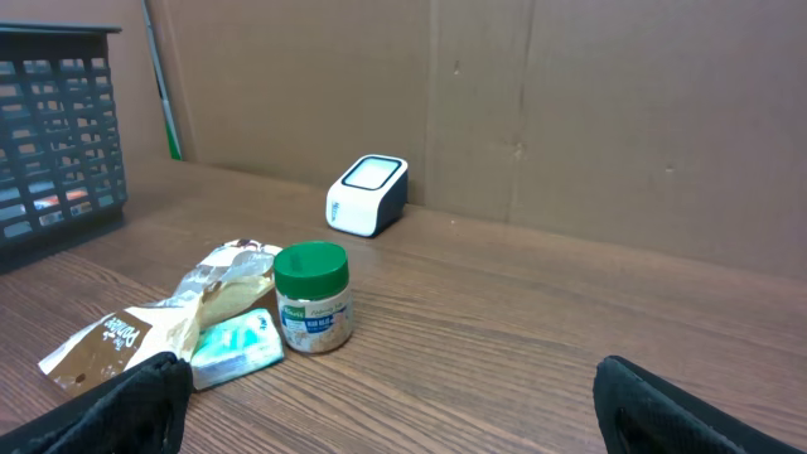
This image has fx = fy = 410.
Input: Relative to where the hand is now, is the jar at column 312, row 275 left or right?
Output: Left
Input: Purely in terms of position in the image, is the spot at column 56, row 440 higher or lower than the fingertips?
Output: Lower
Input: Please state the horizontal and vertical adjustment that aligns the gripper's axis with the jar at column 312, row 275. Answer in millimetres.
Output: 75 mm to the left / 109 mm down
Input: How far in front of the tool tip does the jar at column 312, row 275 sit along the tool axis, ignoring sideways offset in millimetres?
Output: 221 mm
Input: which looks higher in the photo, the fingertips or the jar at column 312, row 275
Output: The jar at column 312, row 275
